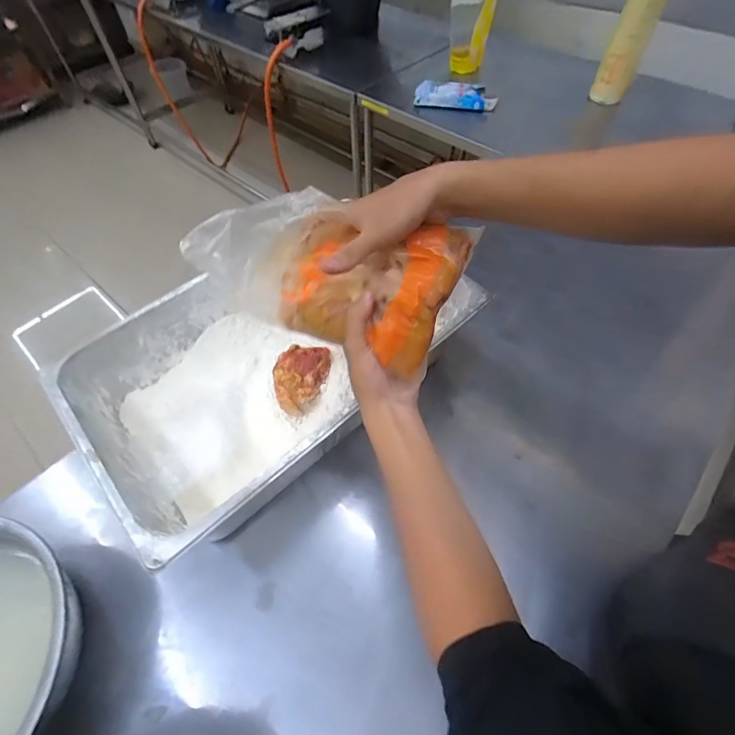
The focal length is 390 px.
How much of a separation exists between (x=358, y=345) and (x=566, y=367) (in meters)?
0.49

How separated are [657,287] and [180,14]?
2.41m

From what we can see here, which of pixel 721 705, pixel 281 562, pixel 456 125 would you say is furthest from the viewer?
pixel 456 125

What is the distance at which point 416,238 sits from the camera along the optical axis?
368 mm

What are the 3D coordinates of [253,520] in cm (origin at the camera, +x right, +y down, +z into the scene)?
(-16.0, 21.4, 54.8)

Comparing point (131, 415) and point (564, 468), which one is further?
point (564, 468)

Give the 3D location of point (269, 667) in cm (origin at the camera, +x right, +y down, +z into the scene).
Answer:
(-11.2, 34.3, 44.6)

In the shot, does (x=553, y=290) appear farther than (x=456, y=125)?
No

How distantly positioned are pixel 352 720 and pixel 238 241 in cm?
53.7

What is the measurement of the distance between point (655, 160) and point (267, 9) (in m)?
1.82

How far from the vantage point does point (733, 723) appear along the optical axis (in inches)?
8.13

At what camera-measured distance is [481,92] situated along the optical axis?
1172 mm

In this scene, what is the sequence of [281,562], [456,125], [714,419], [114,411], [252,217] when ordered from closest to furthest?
[252,217] → [281,562] → [114,411] → [714,419] → [456,125]

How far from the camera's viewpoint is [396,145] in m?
2.46

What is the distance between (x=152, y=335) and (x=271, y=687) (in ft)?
1.57

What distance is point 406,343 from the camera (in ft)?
1.17

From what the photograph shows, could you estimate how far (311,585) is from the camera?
1.668 ft

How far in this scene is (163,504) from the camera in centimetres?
49.2

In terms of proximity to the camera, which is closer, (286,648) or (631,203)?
(631,203)

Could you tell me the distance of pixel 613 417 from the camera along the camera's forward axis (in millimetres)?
678

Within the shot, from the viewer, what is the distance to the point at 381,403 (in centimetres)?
37.3

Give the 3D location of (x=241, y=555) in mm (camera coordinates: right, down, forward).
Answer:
(-169, 252, 523)

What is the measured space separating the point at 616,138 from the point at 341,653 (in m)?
1.66
